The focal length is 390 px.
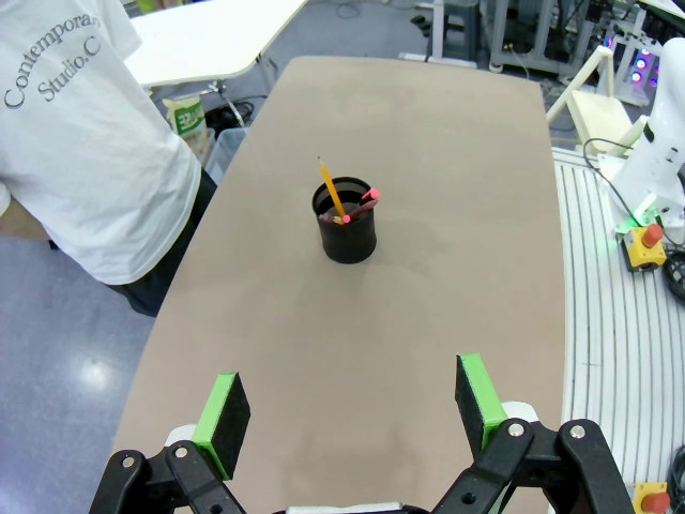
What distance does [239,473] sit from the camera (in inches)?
17.27

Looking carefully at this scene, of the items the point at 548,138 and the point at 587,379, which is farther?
the point at 548,138

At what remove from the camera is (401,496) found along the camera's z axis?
1.346ft

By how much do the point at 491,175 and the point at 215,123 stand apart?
2023mm

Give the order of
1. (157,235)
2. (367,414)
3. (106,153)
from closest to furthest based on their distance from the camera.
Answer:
(367,414) < (106,153) < (157,235)

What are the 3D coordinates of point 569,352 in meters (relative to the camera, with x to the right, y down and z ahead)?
(0.401, 0.157, 0.599)

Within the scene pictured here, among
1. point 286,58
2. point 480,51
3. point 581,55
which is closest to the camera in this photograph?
point 581,55

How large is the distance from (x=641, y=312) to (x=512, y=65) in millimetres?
2239

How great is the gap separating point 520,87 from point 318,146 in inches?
19.07

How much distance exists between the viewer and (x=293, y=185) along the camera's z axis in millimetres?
661

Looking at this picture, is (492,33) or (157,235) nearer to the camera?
(157,235)

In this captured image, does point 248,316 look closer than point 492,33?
Yes

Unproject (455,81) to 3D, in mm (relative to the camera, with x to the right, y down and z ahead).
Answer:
(247, -406, 775)

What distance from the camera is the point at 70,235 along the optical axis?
0.603 metres

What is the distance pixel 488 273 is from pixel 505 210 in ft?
0.413

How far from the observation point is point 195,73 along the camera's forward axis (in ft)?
2.946

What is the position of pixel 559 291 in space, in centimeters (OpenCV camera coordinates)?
(32.0, 4.0, 51.8)

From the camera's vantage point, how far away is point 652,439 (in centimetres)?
49.2

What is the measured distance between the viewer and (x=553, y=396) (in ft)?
1.464

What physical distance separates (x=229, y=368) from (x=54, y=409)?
1.663m

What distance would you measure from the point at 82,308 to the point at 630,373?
7.184 feet

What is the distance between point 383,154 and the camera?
0.677 meters

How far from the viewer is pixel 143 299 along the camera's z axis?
0.840 m
